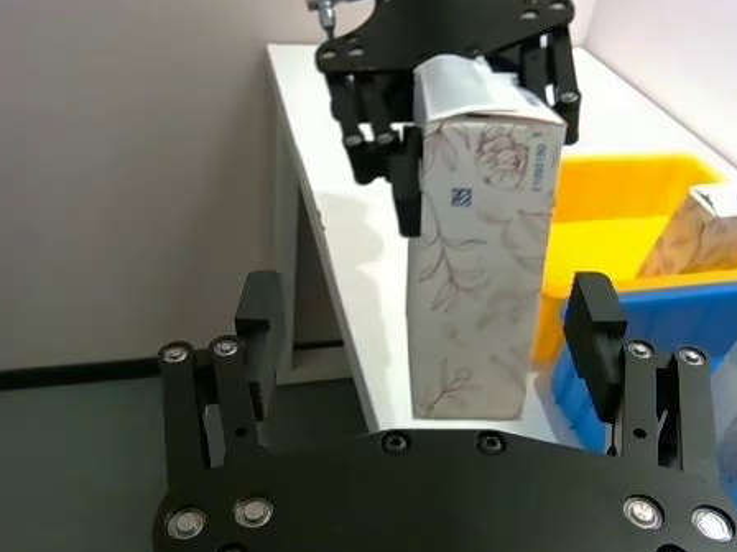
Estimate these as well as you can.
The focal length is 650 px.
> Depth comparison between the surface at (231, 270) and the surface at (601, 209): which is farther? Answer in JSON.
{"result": "surface at (231, 270)"}
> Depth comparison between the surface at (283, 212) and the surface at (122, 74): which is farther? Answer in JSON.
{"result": "surface at (283, 212)"}
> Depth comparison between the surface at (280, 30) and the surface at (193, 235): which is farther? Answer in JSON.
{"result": "surface at (193, 235)"}
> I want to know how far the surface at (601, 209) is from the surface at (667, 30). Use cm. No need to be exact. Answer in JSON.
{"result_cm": 36}
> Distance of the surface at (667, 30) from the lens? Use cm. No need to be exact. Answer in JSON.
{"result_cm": 83}
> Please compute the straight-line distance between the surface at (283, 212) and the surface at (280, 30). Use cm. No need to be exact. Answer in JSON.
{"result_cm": 31}
